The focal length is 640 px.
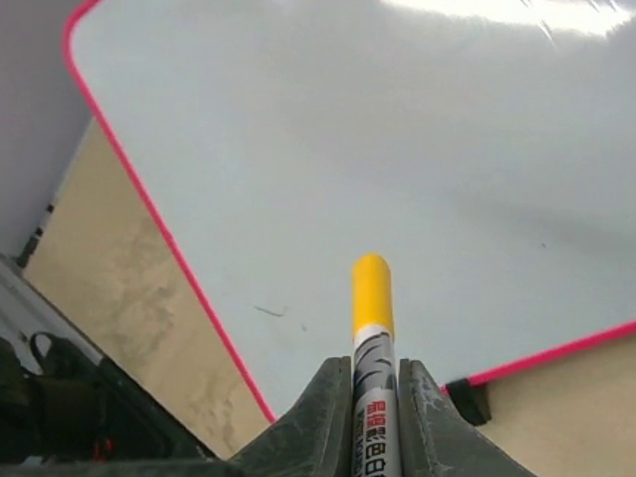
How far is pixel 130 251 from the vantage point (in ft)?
2.041

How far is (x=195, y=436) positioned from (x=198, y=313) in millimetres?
98

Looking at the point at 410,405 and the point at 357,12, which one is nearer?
the point at 410,405

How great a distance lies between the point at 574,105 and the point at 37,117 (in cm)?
63.5

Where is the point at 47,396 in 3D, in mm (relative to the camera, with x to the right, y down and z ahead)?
(-209, 124, 519)

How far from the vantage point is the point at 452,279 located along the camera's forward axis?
1.122 ft

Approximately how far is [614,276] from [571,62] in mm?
105

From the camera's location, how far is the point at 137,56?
0.390m

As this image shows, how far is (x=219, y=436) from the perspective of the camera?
493mm

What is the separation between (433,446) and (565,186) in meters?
0.247

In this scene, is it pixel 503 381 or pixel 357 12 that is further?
pixel 503 381

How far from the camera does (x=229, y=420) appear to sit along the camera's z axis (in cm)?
49.1

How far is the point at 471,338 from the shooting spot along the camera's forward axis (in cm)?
34.6

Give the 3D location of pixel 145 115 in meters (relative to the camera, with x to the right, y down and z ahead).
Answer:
(-0.102, -0.073, 0.400)

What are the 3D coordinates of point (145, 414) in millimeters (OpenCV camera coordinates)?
(-140, 145, 538)

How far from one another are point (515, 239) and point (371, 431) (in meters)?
0.247

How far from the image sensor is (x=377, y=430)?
9.4 centimetres

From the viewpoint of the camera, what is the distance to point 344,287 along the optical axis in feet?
1.223

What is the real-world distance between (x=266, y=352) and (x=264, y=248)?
69 millimetres

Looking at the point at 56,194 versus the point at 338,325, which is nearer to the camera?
the point at 338,325

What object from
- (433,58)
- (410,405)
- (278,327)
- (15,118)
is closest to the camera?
(410,405)

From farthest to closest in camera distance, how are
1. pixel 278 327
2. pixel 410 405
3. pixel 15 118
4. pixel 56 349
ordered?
pixel 15 118, pixel 56 349, pixel 278 327, pixel 410 405

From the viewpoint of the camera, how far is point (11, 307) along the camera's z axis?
0.717 metres
